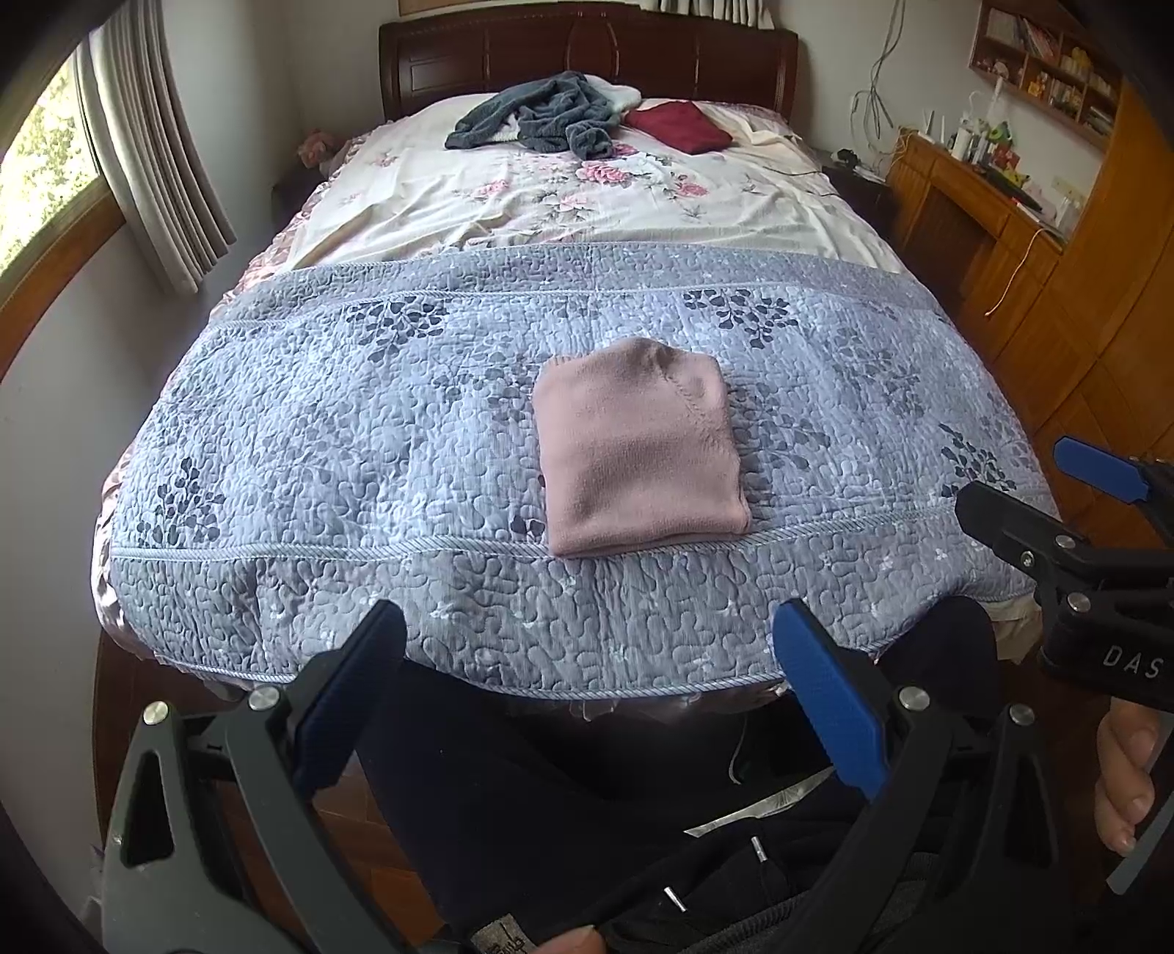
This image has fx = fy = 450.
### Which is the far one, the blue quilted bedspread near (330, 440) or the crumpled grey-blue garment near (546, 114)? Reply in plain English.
That's the crumpled grey-blue garment.

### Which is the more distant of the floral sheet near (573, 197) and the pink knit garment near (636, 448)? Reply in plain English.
The floral sheet is more distant.

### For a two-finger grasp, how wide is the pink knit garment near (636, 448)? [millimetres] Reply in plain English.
Just about 224 mm.

